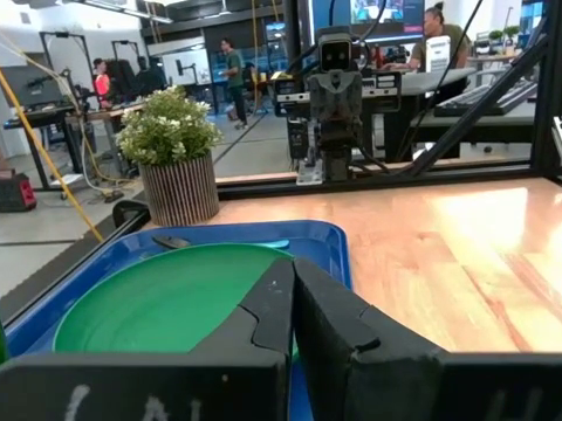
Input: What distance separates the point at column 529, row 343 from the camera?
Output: Its depth is about 12.9 inches.
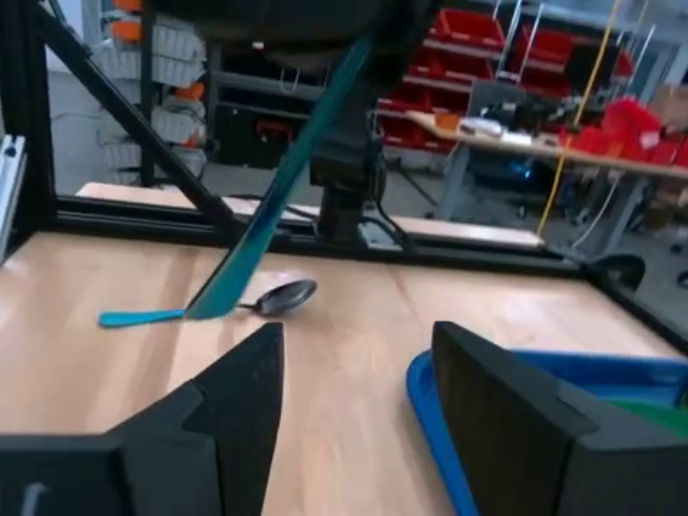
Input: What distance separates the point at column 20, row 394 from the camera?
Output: Its depth is about 11.2 inches.
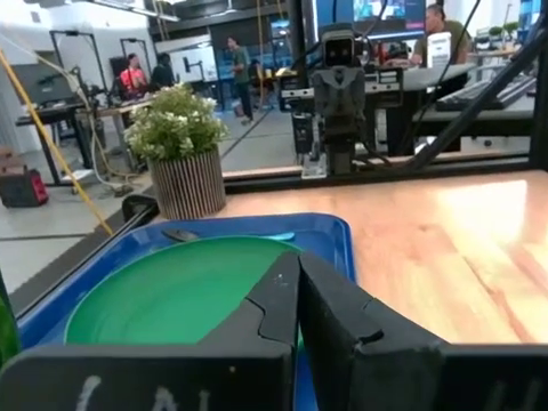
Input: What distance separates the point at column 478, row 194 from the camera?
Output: Its depth is about 24.3 inches.
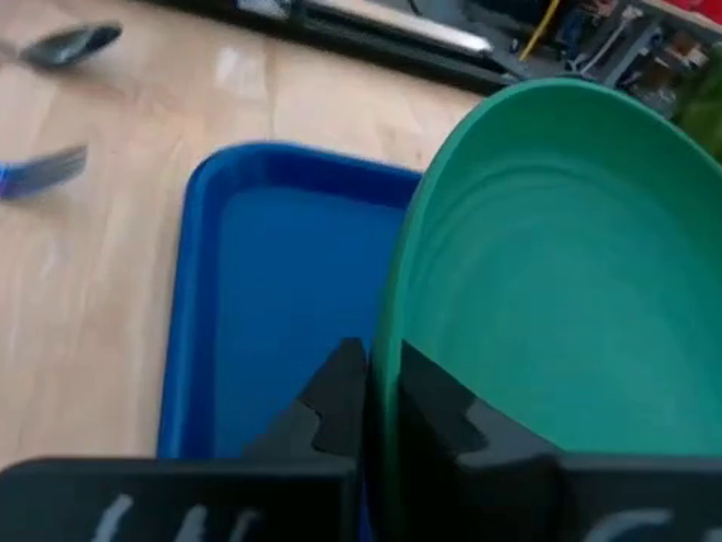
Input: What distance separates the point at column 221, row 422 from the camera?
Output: Its depth is about 7.5 inches.
